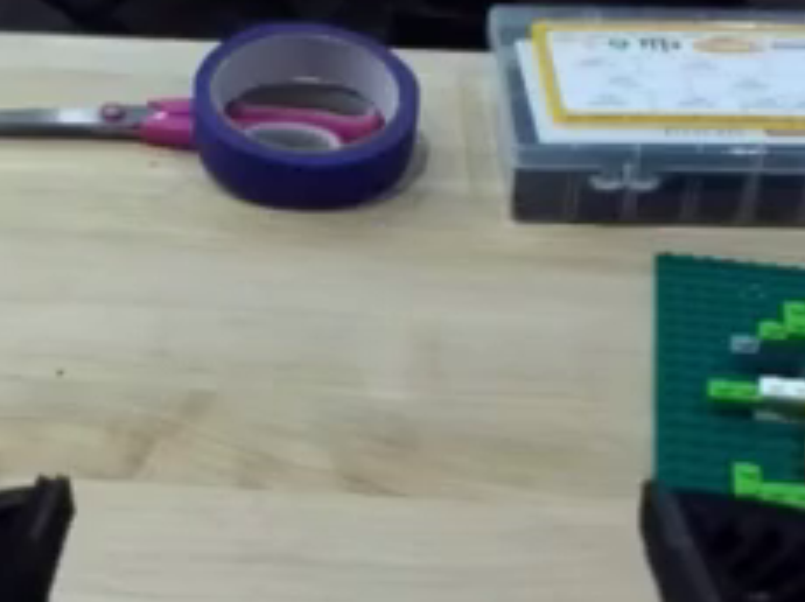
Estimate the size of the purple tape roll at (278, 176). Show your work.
True size ≈ 9.1 cm
Edges: (197, 117), (418, 117)
Apparent size = 418 - 197 = 221 px
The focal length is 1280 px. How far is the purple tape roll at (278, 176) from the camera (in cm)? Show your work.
Distance = focal length × true size / apparent size = 1280 × 9.1 / 221 = 52.7 cm
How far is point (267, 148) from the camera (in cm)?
51.3
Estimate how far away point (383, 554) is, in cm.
38.3
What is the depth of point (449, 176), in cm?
54.7
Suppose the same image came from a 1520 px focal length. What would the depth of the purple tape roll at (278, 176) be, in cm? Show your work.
Distance = focal length × true size / apparent size = 1520 × 9.1 / 221 = 62.6 cm
